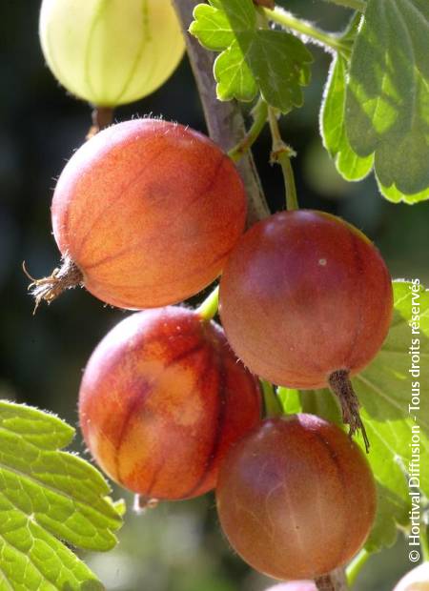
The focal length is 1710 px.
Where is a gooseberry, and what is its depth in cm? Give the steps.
Location: (306, 303)
Opposite edges: (274, 215), (352, 431)
Span in the image = √((352 - 274)² + (431 - 215)²) = 230 px
Physical span ≈ 2.5 cm
Distance = focal length · physical span / span in the image = 1710 · 2.5 / 230 = 18.6 cm
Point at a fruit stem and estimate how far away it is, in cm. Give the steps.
Location: (283, 159)
Opposite edges: (270, 106), (295, 209)
Span in the image = √((295 - 270)² + (209 - 106)²) = 106 px
Physical span ≈ 1.2 cm
Distance = focal length · physical span / span in the image = 1710 · 1.2 / 106 = 19.4 cm
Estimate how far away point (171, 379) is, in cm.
19.9
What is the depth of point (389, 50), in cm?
18.2
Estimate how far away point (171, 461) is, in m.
0.198
